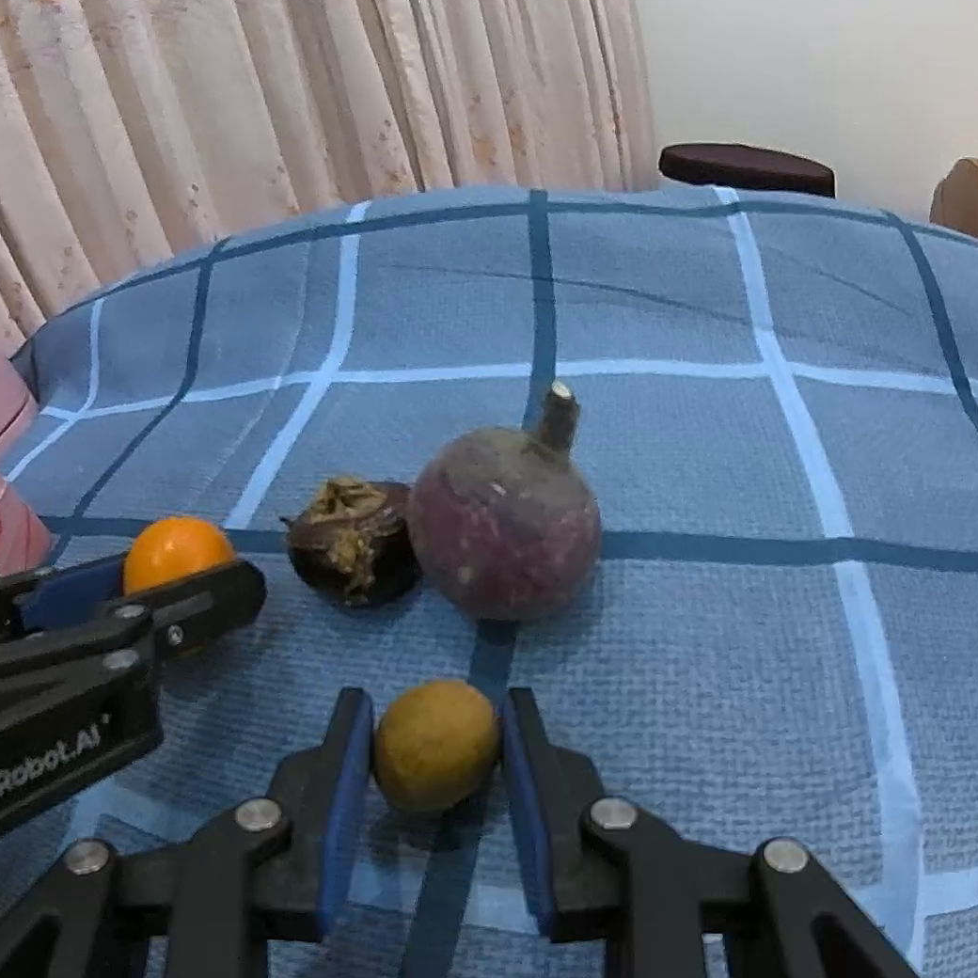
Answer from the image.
> From the camera's viewpoint, should the orange at (173, 548) be moved right or left to close the sideways gap to the purple round fruit at (502, 514)?
Right.
> If the small brownish-yellow fruit at (439, 731) were knocked directly away from the orange at (173, 548), would it slide toward the left or right edge of the picture?
Right.
> Trimming the image upward from its lower edge, which of the small brownish-yellow fruit at (439, 731) or the orange at (173, 548) is the last to be trimmed off?
The orange.
